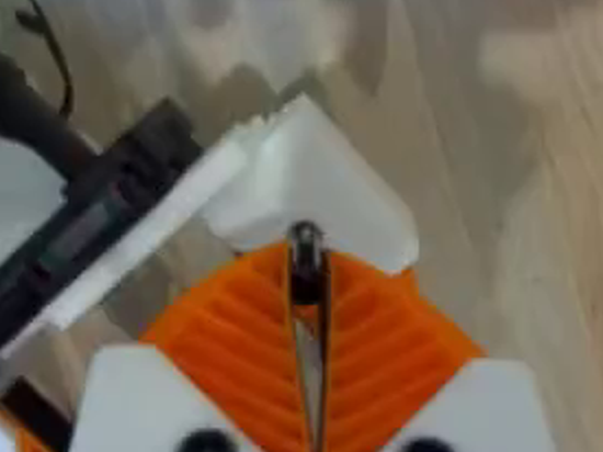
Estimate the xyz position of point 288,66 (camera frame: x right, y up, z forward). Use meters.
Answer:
(-0.006, 0.075, 0.383)

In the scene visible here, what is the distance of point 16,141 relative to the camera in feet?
0.706

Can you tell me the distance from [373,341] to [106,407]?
57mm

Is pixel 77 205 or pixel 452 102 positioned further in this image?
pixel 452 102

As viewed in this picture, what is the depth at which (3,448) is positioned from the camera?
0.248 meters

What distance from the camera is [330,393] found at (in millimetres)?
162

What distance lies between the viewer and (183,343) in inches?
6.56

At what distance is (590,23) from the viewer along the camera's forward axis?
365 mm

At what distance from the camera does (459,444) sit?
5.59 inches

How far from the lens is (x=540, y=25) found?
36.7 cm

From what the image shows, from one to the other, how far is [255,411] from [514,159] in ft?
0.879

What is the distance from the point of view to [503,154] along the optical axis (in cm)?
38.6

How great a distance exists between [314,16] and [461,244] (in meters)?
0.132

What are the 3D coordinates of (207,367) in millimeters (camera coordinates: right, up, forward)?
(-19, -29, 163)

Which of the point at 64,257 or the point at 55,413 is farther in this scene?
the point at 55,413

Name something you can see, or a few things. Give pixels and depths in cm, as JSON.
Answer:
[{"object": "thin black screw", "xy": [305, 268], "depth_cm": 18.4}]

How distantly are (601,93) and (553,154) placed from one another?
35mm

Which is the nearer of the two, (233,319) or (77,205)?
(233,319)
